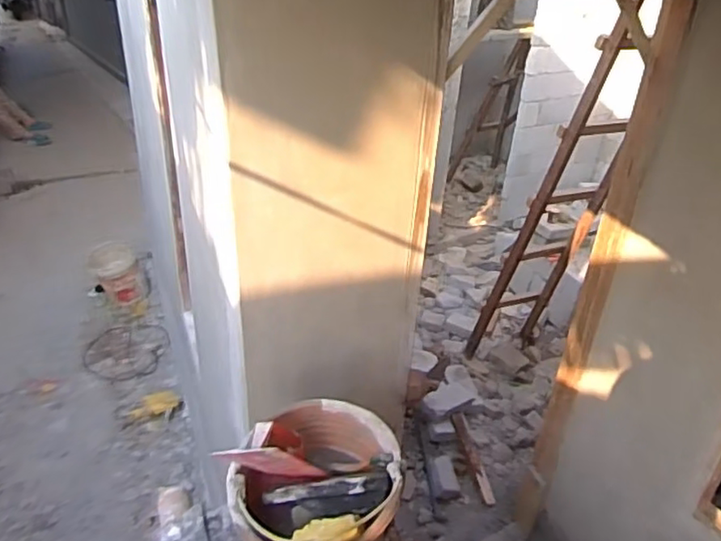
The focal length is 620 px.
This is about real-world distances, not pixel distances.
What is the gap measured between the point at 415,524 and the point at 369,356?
1.38m

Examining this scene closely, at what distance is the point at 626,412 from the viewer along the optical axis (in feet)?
6.51

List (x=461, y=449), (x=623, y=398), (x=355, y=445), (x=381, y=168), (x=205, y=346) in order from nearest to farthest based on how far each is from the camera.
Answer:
1. (x=355, y=445)
2. (x=381, y=168)
3. (x=623, y=398)
4. (x=205, y=346)
5. (x=461, y=449)

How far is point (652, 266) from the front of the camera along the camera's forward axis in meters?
1.75

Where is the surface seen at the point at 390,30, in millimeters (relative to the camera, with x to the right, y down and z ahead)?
(52, -414, 1066)

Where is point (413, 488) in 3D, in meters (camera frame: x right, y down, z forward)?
(0.219, 0.906, 2.568)

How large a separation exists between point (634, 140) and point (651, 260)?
352 millimetres

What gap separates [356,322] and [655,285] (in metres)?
0.98

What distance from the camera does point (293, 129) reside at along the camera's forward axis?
41.70 inches

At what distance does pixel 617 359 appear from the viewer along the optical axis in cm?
194.9

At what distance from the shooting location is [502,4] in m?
1.23

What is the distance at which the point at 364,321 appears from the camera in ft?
4.38

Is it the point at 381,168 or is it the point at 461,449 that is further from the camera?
the point at 461,449

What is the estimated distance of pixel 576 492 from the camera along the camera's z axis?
221.7 centimetres

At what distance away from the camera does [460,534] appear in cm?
248.2

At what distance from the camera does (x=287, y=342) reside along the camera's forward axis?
1239 millimetres

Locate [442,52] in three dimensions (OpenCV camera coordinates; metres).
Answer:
(0.150, -0.400, 1.124)

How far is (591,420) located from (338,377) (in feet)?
3.82

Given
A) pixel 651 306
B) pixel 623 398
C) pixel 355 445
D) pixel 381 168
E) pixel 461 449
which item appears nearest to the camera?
pixel 355 445

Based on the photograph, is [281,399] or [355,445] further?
[281,399]

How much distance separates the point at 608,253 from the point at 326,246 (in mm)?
1056

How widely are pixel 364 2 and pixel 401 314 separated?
2.187 feet

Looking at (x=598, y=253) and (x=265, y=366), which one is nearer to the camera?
(x=265, y=366)
